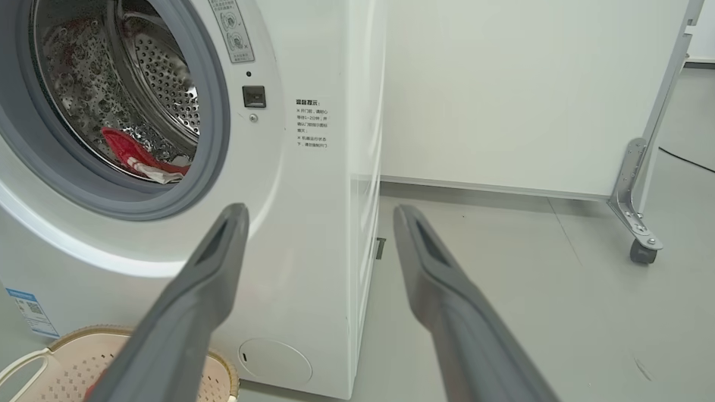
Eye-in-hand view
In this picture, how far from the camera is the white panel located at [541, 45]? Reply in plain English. In this image, the depth of the white panel located at [541, 45] is roughly 75.3 centimeters.
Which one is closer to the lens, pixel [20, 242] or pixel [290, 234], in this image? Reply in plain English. Comparing pixel [20, 242] and pixel [290, 234], the smaller distance from the camera belongs to pixel [290, 234].
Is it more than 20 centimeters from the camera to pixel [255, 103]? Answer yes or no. Yes
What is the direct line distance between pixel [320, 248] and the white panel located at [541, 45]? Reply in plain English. The distance from pixel [320, 248] to the white panel located at [541, 45] is 64.3 centimeters.
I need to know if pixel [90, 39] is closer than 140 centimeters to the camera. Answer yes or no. Yes
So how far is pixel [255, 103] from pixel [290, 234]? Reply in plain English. A string stretched from pixel [255, 103] to pixel [290, 234] would measure 13.3 centimeters.
